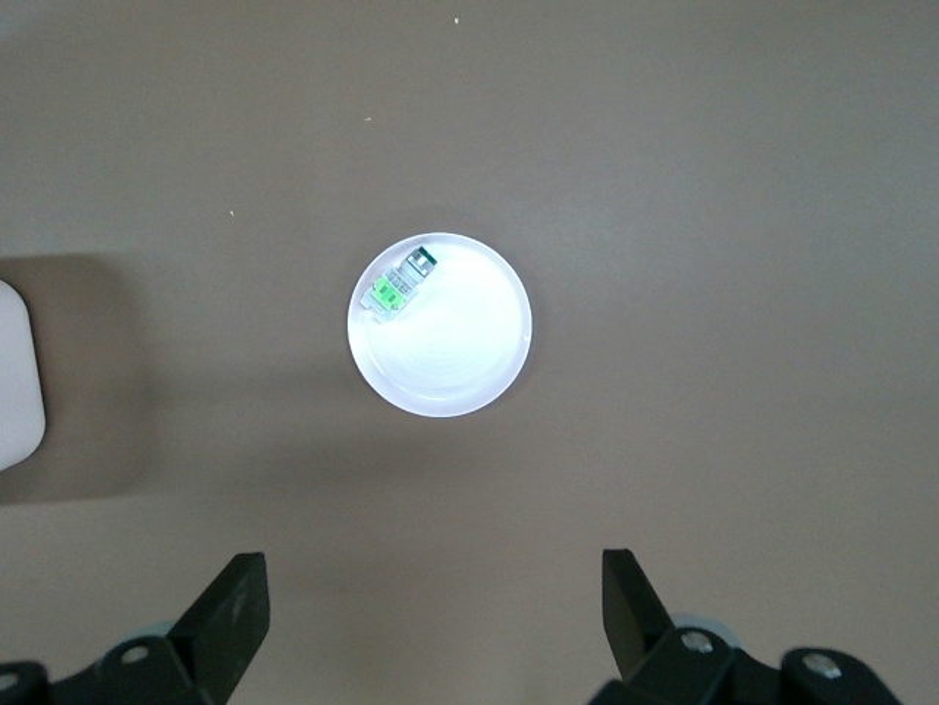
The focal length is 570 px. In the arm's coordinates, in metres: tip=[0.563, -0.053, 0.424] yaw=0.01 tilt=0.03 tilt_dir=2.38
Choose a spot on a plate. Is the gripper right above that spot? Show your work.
Plate: pixel (451, 351)
Going straight down, the gripper lands at: (467, 373)
Error right in the image ≈ -0.017 m
Error up in the image ≈ 0.022 m
Image right, in the arm's axes = (cos(yaw), sin(yaw)) = (cos(0.01), sin(0.01)) = (1.000, 0.010)
Image up, in the arm's axes = (-sin(yaw), cos(yaw)) = (-0.010, 1.000)
Move = error right × image right + error up × image up = -0.017 × (1.000, 0.010) + 0.022 × (-0.010, 1.000) = (-0.017, 0.022) m
Target = tip + move = (0.563, -0.053) + (-0.017, 0.022) = (0.546, -0.031) m
Length of the move = √((-0.017)² + 0.022²) = 0.028 m
Lined up (within 0.02 m)? 0.028 ≥ 0.02, so no
